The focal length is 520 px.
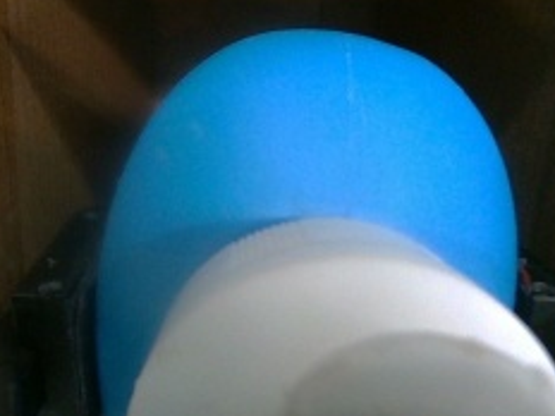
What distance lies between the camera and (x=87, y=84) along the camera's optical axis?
11.2 centimetres

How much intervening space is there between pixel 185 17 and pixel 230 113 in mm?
166

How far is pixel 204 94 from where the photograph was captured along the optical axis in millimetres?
67

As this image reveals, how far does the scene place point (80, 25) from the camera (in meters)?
0.106

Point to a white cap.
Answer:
(357, 383)

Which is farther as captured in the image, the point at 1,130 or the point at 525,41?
the point at 525,41

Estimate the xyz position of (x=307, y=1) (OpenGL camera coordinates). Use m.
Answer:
(0.012, 0.085, -0.214)

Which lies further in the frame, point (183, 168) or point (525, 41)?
point (525, 41)

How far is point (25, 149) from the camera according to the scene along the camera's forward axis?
0.263ft

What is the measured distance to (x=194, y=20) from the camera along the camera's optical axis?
21.3 centimetres

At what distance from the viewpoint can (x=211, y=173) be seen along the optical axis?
0.208ft

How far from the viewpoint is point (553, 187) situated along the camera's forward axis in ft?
0.282

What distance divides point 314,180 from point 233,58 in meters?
0.020

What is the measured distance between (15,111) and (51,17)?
0.024m

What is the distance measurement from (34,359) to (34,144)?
1.44 inches

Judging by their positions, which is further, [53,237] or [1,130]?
[53,237]

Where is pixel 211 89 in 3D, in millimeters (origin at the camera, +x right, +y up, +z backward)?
(-9, 15, -66)

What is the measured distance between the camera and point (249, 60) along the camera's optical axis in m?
0.067
